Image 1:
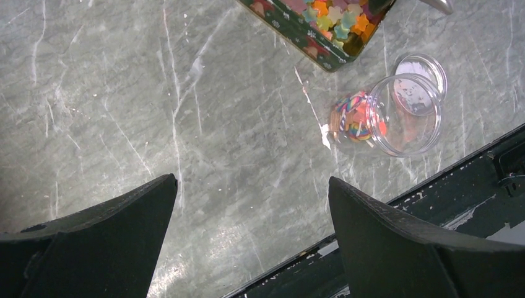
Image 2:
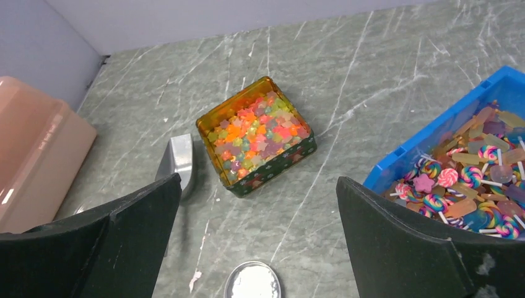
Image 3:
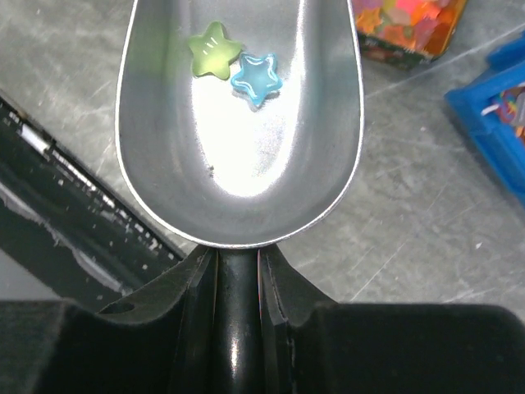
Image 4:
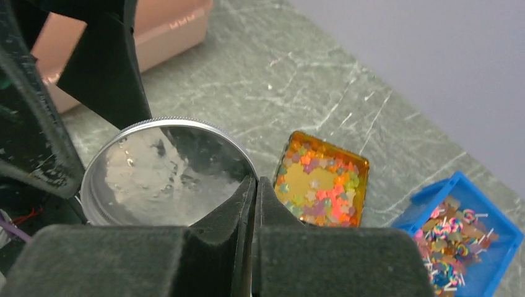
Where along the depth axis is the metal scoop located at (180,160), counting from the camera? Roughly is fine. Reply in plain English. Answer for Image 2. The metal scoop located at (180,160) sits 53 cm from the camera.
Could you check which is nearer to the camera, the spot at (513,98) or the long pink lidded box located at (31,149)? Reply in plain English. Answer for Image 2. Out of the spot at (513,98) and the long pink lidded box located at (31,149), closest to the camera is the spot at (513,98).
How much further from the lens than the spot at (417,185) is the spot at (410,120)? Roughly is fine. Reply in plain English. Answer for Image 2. Relative to the spot at (417,185), the spot at (410,120) is further back by 11 cm.
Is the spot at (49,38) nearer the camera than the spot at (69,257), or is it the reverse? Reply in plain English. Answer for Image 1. Comparing how far the spot at (49,38) and the spot at (69,257) are from the camera, the nearer is the spot at (69,257).
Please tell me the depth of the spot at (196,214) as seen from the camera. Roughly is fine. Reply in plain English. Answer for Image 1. The camera's distance to the spot at (196,214) comes out to 31 cm.
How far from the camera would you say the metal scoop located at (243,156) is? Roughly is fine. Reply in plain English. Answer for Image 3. The metal scoop located at (243,156) is at a depth of 15 cm.
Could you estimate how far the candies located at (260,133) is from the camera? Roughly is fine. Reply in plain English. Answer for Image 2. The picture puts the candies located at (260,133) at a depth of 51 cm.
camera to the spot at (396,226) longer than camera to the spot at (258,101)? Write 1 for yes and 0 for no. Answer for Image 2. 0
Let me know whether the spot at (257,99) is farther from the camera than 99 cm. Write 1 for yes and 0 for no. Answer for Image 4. 0
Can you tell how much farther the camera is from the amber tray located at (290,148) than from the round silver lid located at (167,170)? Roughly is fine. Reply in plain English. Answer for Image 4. Compared with the round silver lid located at (167,170), the amber tray located at (290,148) is farther from the lens by 41 cm.
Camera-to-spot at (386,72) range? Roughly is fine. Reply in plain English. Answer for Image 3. The spot at (386,72) lies at roughly 33 cm from the camera.
